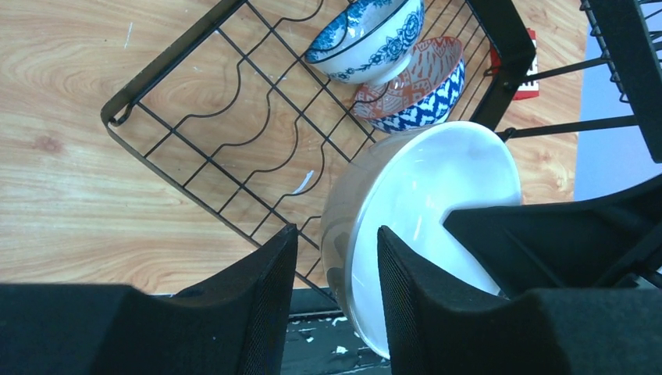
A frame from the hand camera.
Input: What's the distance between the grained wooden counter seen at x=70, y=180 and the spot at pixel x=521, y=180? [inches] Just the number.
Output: 22.7
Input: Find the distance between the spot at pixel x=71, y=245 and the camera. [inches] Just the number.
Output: 10.1
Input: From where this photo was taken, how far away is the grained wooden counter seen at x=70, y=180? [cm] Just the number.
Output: 25.5
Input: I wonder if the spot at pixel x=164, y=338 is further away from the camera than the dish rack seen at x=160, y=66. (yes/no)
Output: No
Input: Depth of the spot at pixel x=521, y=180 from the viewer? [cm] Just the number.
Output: 54.0
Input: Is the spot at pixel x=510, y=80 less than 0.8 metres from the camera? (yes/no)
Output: Yes
